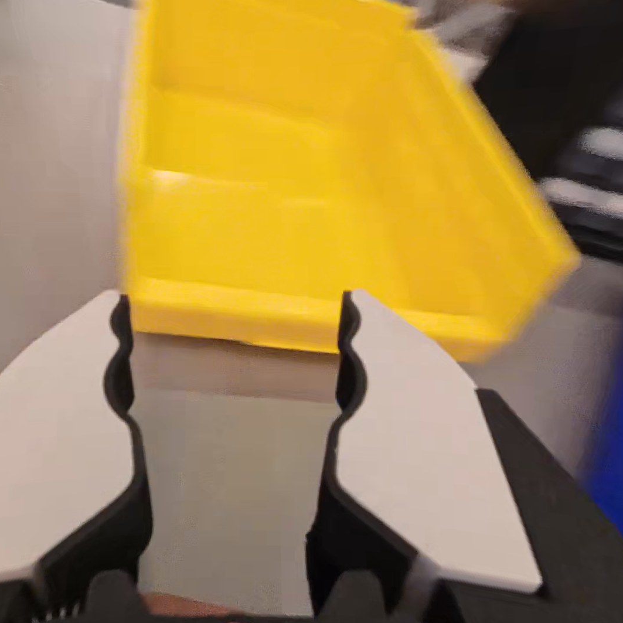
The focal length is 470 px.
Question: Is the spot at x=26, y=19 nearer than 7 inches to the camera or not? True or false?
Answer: False

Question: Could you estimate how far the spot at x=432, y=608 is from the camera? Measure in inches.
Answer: I'd estimate 2.5 inches.

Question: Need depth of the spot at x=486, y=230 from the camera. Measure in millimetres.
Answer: The depth is 299 millimetres.

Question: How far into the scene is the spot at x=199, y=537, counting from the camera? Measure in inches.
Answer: 7.9 inches or so.

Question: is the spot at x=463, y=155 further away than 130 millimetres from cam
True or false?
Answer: True

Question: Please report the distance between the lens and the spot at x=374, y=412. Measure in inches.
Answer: It's about 3.4 inches away.

